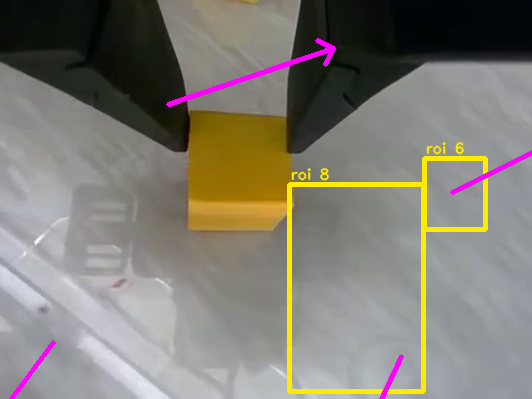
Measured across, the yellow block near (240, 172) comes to 3 cm.
